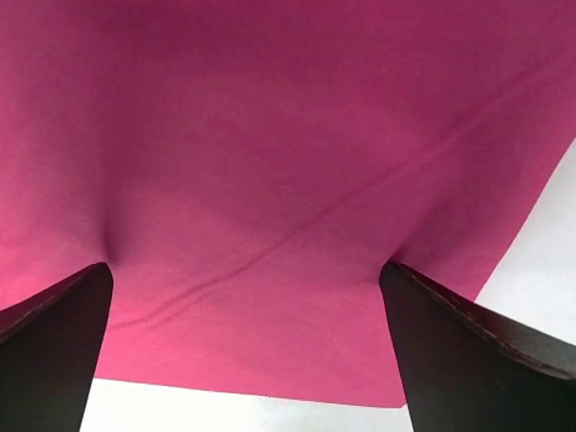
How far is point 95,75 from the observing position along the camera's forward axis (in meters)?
0.110

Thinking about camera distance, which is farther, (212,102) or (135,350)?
(135,350)

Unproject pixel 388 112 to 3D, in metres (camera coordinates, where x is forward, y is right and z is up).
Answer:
(0.117, 0.023, 0.024)

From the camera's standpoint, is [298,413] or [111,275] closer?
[111,275]

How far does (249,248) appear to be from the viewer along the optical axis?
0.146m

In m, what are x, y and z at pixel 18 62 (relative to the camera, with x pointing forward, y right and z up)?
(0.108, -0.062, 0.036)

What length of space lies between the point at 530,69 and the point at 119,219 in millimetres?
111

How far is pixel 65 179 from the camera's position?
129 mm

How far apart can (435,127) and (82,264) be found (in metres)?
0.112

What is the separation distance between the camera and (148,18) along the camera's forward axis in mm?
102

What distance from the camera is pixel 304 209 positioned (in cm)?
13.6

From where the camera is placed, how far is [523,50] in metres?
0.107

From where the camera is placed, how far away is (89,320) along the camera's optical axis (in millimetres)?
126

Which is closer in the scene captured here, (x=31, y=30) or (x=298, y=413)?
(x=31, y=30)

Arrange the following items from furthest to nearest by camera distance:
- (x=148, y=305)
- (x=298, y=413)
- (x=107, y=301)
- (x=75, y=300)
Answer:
1. (x=298, y=413)
2. (x=148, y=305)
3. (x=107, y=301)
4. (x=75, y=300)

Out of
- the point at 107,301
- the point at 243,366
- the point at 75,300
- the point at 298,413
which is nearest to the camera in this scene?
the point at 75,300

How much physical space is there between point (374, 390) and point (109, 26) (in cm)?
16.3

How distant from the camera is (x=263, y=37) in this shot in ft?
0.345

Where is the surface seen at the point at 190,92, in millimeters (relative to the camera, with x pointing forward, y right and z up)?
(113, -23, 29)

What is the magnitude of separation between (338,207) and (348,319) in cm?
4.9

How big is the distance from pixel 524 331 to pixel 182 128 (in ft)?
0.286

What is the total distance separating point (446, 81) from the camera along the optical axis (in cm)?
11.2

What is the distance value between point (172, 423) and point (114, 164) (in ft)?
0.497
